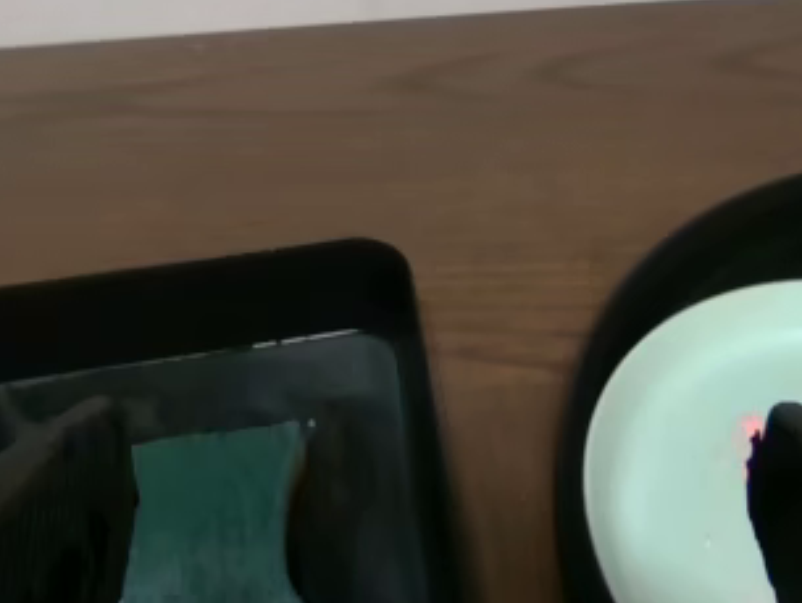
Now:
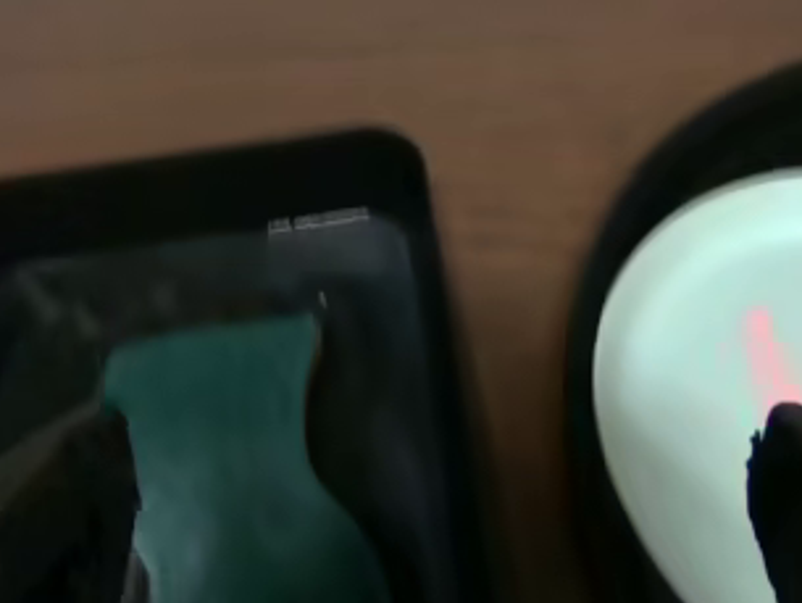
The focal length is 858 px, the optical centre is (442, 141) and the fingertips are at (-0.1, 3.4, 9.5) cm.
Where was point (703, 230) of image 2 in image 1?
[695, 334]
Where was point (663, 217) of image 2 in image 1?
[654, 325]
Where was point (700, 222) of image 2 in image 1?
[692, 327]
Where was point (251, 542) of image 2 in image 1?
out of view
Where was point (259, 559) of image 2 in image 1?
out of view
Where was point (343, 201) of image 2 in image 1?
[331, 323]
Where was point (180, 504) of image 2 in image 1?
out of view
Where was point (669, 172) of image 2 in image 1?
[657, 285]
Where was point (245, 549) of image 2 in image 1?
out of view
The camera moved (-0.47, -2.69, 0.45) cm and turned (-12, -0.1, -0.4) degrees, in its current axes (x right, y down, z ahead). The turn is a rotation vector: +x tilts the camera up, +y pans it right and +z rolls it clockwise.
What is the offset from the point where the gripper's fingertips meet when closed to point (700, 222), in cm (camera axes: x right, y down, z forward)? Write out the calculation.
Match in image 1: (692, 327)
Lens distortion: small
With the camera's turn undone = (692, 327) rotated by (12, 0.1, 0.4) degrees = (687, 146)
Disparity in y = 146 − 222 = -76 px
Pixels from centre = 146 − 141 = 5 px
Depth = (focal length × move down − pixels from centre × move ahead) ÷ disparity = (858 × (-2.69) − 5 × 0.45) ÷ (-76) = (-2308.02 − 2.25) ÷ (-76) = -2310.27 ÷ (-76) = 30.4 cm
Right of the camera = (x − centre x) × depth ÷ focal length = (700 − 442) × 30.4 ÷ 858 = 9.1 cm
Down from the camera = (y − centre y) × depth ÷ focal length = (222 − 141) × 30.4 ÷ 858 = 2.9 cm
Offset = (right, down, depth) − fingertips = (9.1, 2.9, 30.4) − (-0.1, 3.4, 9.5) = (9.2, -0.5, 20.9) cm
Would closing now pinch that exact spot? no
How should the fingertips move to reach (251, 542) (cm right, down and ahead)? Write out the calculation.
Match in image 1: out of view, so can't triangulate
Depth ≈ 23.0 cm
Right of the camera = (x − centre x) × depth ÷ focal length = (251 − 442) × 23.0 ÷ 858 = -5.1 cm
Down from the camera = (y − centre y) × depth ÷ focal length = (542 − 141) × 23.0 ÷ 858 = 10.7 cm
Offset = (right, down, depth) − fingertips = (-5.1, 10.7, 23.0) − (-0.1, 3.4, 9.5) = (-5.0, 7.3, 13.5) cm
Would closing now pinch that exact spot? no
